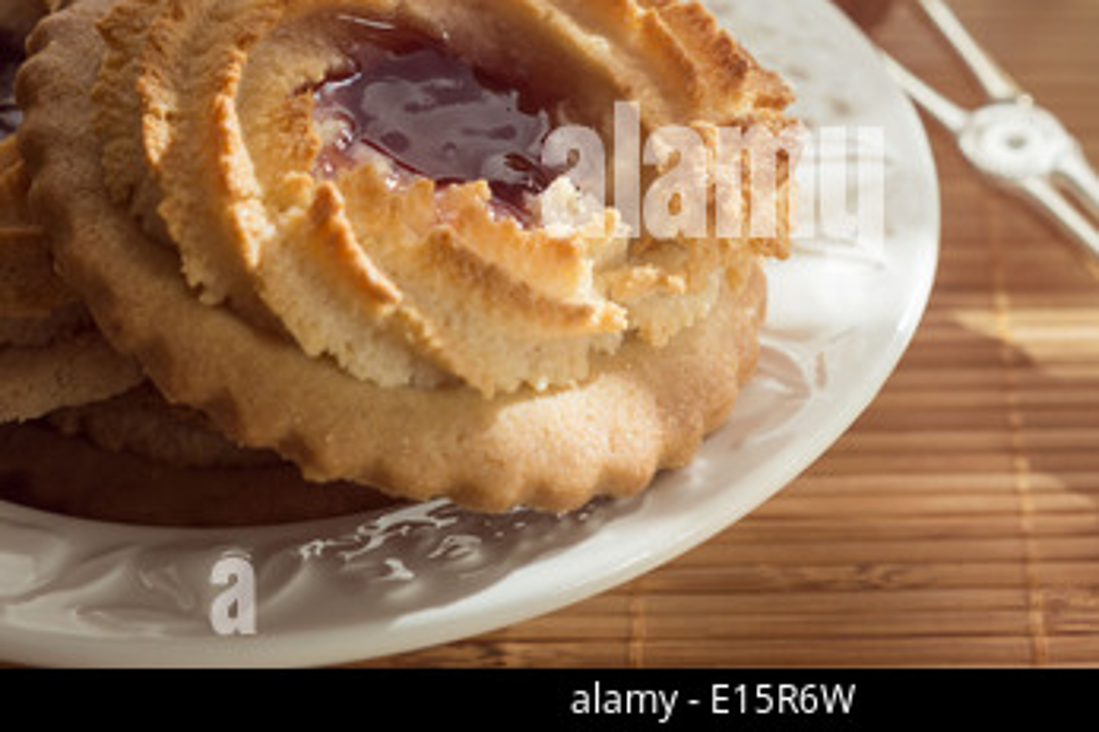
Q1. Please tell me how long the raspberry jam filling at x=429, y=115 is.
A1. 26 millimetres

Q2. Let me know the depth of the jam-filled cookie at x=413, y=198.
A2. 312 millimetres

